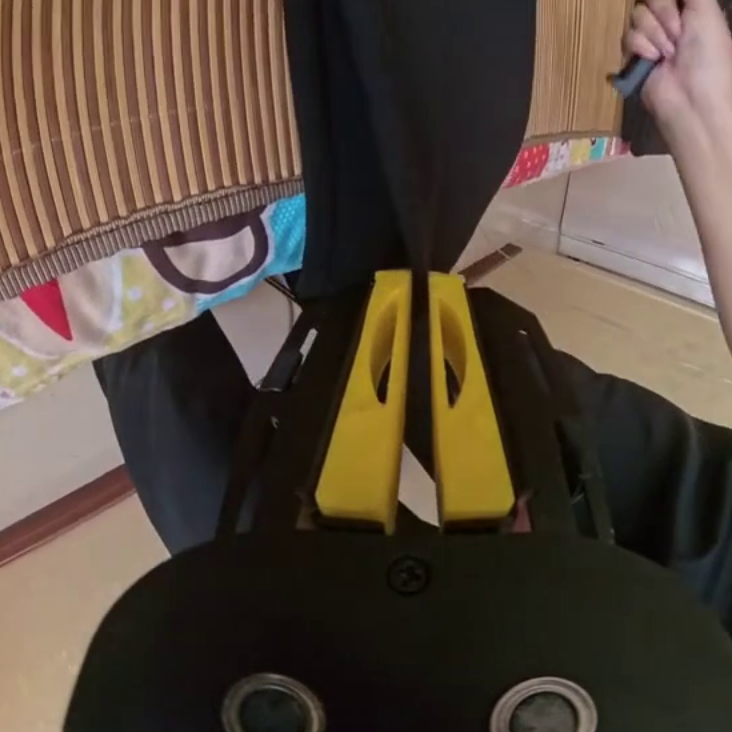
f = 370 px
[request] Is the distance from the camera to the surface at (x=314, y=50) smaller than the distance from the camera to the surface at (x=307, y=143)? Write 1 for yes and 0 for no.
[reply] 1
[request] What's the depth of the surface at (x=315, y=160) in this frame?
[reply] 25.6 centimeters
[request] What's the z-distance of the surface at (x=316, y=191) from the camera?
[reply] 27.3 centimeters
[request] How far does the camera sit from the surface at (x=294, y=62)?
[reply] 20.7 centimeters
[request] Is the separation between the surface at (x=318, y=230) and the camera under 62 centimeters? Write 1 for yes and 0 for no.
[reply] 1
